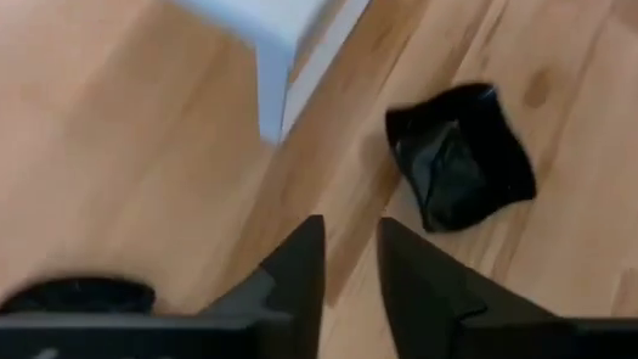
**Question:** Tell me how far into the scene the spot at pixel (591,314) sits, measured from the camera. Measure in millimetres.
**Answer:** The camera is 290 mm from the spot at pixel (591,314).

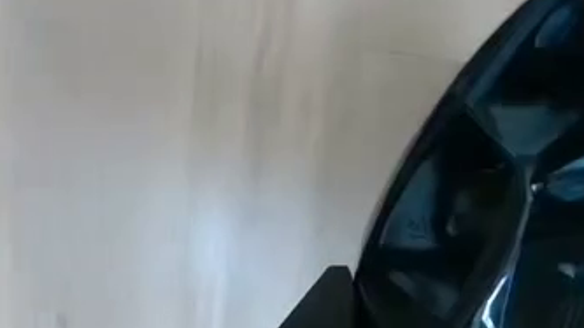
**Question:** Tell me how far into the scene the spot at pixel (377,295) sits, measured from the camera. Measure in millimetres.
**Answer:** The camera is 89 mm from the spot at pixel (377,295).

